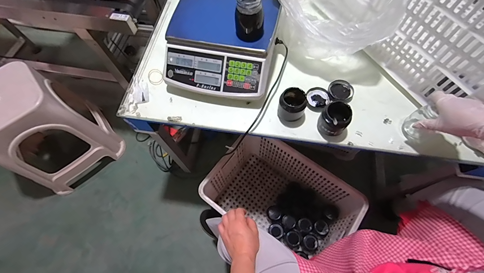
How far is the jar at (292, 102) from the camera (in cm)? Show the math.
Opposite edges: (292, 87), (291, 121)
True size ≈ 8.6 cm
Size in pixels = √((292 - 291)² + (121 - 87)²) = 34 px
Focal length ≈ 230 px
Distance = focal length × true size / size in pixels = 230 × 8.6 / 34 = 58.2 cm
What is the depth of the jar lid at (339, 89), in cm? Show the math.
Opposite edges: (327, 90), (354, 90)
True size ≈ 7.1 cm
Size in pixels = 354 - 327 = 27 px
Distance = focal length × true size / size in pixels = 230 × 7.1 / 27 = 60.5 cm
